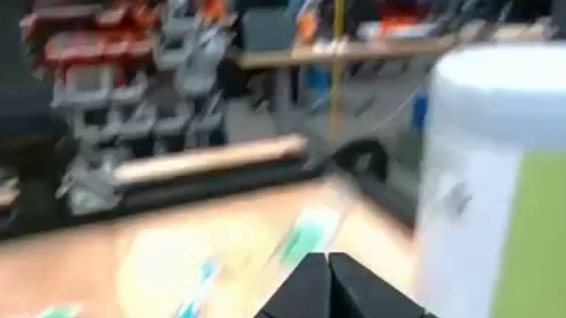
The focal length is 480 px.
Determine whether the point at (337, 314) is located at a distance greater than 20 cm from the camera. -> no
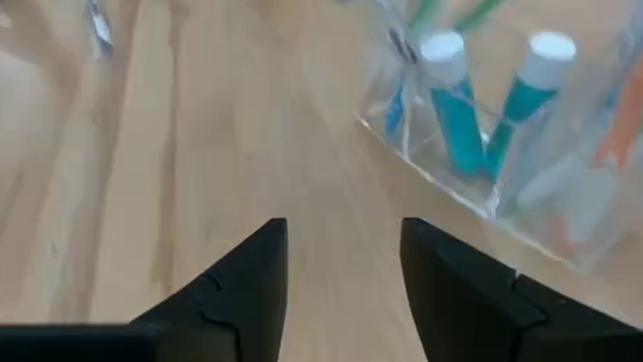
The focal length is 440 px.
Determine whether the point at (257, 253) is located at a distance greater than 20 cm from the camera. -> no
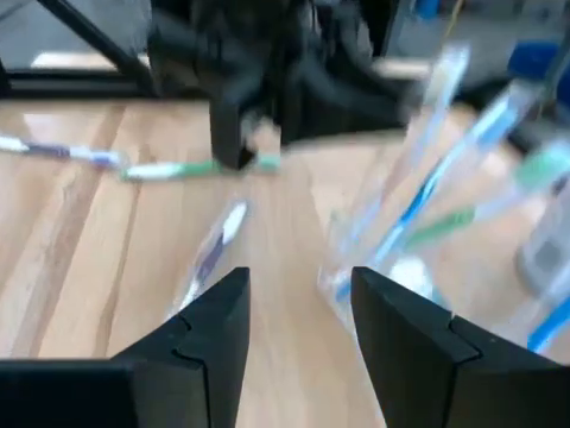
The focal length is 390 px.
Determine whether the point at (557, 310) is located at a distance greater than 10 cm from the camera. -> yes
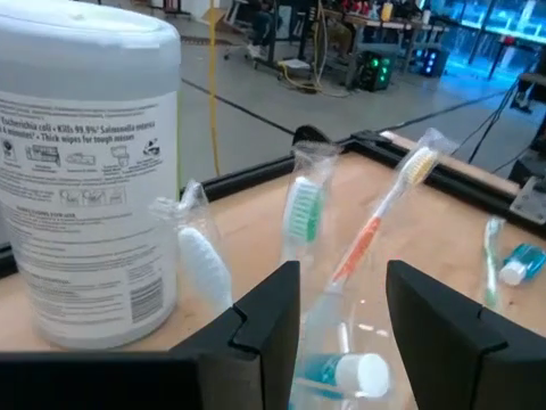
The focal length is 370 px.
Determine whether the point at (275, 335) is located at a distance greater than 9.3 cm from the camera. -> no
